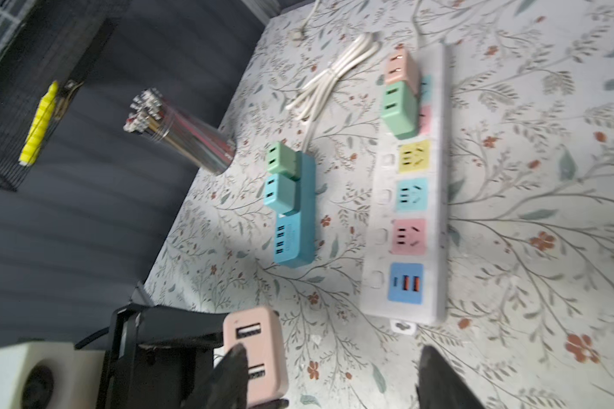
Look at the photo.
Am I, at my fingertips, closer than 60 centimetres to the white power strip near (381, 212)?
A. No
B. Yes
B.
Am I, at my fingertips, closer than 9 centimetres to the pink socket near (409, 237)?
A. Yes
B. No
B.
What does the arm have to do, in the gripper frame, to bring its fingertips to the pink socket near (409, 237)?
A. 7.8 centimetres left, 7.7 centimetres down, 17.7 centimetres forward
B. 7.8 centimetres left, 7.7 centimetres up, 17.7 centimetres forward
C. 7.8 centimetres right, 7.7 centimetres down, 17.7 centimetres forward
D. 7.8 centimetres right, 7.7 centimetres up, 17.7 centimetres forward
C.
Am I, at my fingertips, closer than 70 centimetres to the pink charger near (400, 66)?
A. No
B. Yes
B.
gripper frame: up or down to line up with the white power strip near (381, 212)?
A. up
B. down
B.
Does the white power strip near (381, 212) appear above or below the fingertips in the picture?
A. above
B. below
A.
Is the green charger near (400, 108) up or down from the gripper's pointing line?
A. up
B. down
A.
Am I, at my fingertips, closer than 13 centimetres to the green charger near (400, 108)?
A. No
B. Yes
A.
